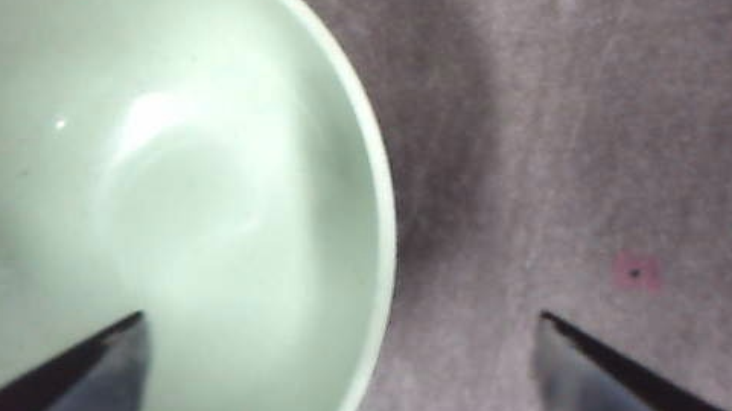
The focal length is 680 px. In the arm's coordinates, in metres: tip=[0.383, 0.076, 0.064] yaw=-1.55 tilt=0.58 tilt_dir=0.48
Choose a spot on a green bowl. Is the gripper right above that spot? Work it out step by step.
Green bowl: pixel (120, 230)
Spot straight below the gripper: (359, 327)
Error right in the picture ≈ -0.084 m
Error up in the picture ≈ 0.026 m
Picture right, in the arm's axes = (cos(yaw), sin(yaw)) = (cos(-1.55), sin(-1.55)) = (0.021, -1.000)
Picture up, in the arm's axes = (-sin(yaw), cos(yaw)) = (1.000, 0.021)
Move = error right × picture right + error up × picture up = -0.084 × (0.021, -1.000) + 0.026 × (1.000, 0.021) = (0.024, 0.085) m
Goal = tip + move = (0.383, 0.076) + (0.024, 0.085) = (0.407, 0.161) m
Distance to move = √(0.024² + 0.085²) = 0.088 m
Lined up (within 0.02 m)? 0.088 ≥ 0.02, so no
